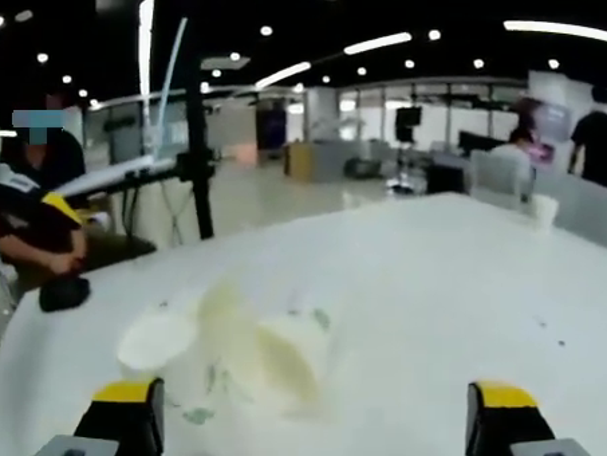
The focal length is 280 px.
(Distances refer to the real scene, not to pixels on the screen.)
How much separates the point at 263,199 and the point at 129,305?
4.17 metres

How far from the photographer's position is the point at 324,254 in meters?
0.43

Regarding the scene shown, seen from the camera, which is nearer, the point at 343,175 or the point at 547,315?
the point at 547,315

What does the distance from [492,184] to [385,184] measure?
3.72 meters

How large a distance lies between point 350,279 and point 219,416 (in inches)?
9.39

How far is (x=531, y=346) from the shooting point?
205 mm

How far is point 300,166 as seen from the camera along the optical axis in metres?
5.42

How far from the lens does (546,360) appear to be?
0.599 feet

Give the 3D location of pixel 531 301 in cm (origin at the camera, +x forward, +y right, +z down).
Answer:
(28.3, 30.7, 8.8)

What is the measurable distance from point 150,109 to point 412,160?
5.94m

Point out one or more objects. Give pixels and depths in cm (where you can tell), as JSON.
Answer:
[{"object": "seated person", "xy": [38, 223]}, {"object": "dark stand", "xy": [198, 148], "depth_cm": 55.2}]

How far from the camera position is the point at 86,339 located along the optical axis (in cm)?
22.7

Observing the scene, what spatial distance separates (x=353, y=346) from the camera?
0.24 metres

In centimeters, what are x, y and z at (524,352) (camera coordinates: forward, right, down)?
(20.1, 22.3, 11.7)

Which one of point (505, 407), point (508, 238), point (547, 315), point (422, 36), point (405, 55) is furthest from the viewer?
point (405, 55)

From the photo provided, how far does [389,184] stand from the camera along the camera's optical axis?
5287 millimetres

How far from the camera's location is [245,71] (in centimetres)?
570.0

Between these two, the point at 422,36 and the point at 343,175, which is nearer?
the point at 422,36
